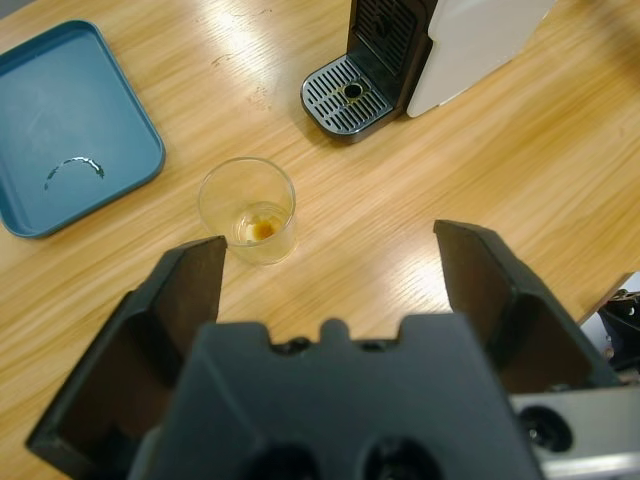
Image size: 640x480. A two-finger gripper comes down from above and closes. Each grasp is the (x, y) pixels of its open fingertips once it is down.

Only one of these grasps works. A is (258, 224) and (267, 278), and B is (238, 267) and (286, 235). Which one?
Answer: A

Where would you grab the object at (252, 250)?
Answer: [[232, 252], [307, 235]]

